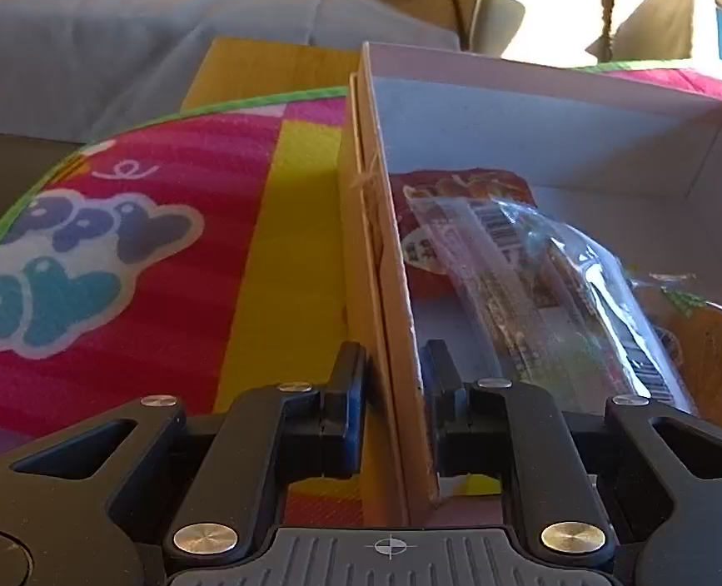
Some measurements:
- distance pixel column 181, row 337 to pixel column 699, row 207 (centimetres): 26.1
- distance pixel column 632, row 434 to pixel column 346, row 493 (centimetres): 10.5
- distance pixel column 579, row 354 to pixel column 661, row 215 (centimetres): 15.5
